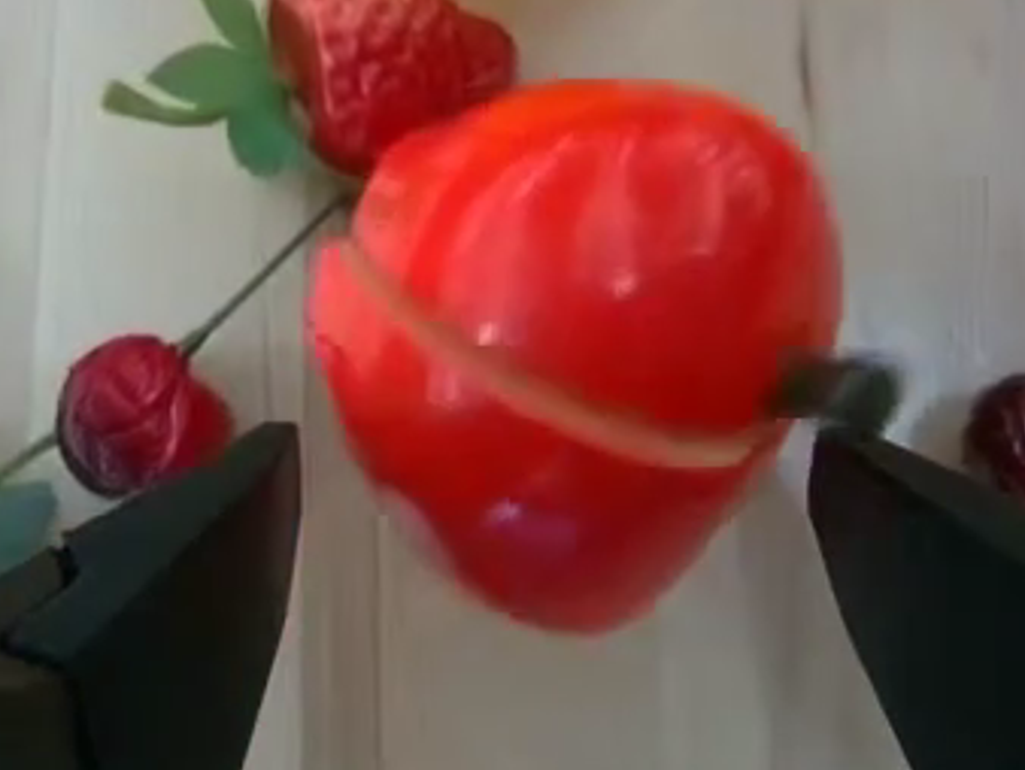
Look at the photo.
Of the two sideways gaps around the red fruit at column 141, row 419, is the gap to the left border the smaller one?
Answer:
yes
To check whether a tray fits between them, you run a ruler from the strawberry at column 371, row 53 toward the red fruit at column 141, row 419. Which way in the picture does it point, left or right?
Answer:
left
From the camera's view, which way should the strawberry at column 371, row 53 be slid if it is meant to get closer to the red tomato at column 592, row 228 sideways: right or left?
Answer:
right
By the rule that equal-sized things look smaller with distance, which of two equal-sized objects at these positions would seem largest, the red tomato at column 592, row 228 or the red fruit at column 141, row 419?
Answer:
the red tomato
